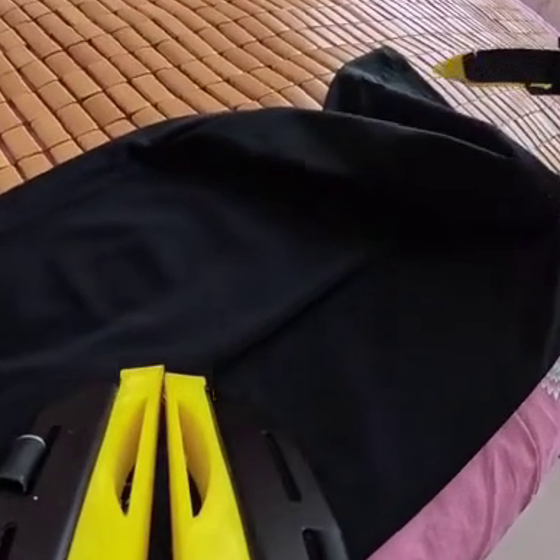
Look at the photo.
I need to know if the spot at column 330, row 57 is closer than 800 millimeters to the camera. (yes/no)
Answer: Yes
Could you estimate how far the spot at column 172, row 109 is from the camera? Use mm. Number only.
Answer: 341
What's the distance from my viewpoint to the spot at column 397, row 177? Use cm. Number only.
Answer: 31.1
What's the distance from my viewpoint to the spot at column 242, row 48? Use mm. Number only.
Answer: 413
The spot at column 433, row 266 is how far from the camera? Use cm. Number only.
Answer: 30.3
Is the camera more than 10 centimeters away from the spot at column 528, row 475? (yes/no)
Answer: Yes
